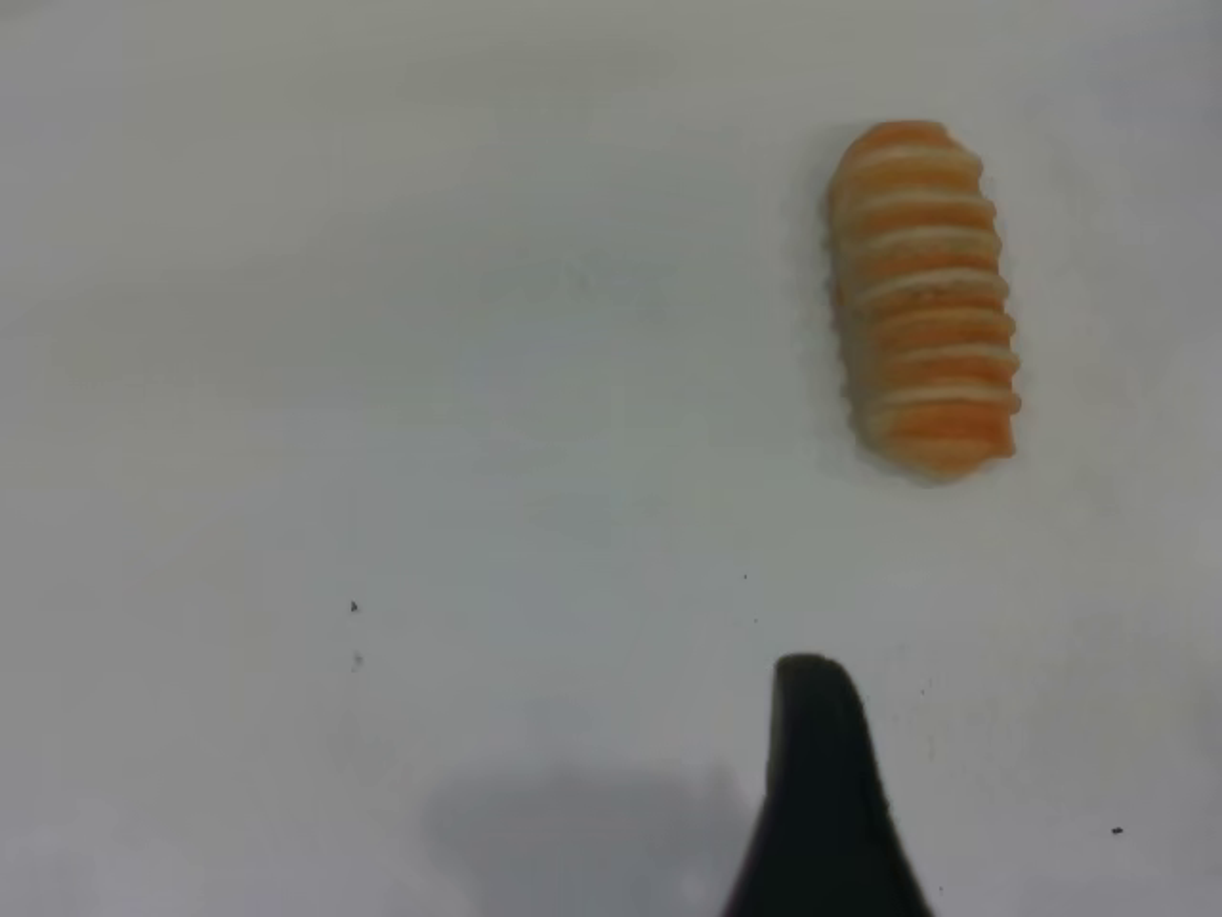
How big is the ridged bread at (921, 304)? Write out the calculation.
True size ≈ 15.2 cm
Edge pixels: (892, 121), (950, 479)
Size in the image = sqrt((950 - 892)^2 + (479 - 121)^2) = 363 px
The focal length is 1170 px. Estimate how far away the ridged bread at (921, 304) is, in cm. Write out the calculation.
Depth = focal length * true size / size in the image = 1170 * 15.2 / 363 = 49.0 cm
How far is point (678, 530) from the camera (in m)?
0.467
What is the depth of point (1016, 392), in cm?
48.5
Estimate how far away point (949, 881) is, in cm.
43.1
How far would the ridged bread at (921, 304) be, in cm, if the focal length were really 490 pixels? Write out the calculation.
Depth = focal length * true size / size in the image = 490 * 15.2 / 363 = 20.5 cm
